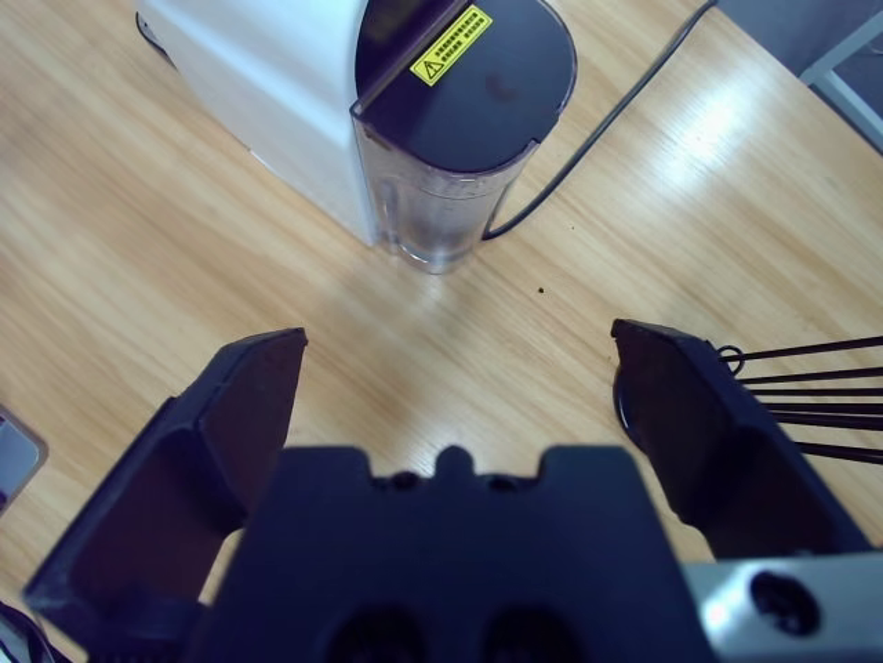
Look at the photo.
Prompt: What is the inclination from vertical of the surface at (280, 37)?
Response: Approximately 10 deg.

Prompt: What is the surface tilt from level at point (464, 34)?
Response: Approximately 1 deg.

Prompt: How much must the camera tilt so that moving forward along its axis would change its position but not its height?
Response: Approximately 80 deg.

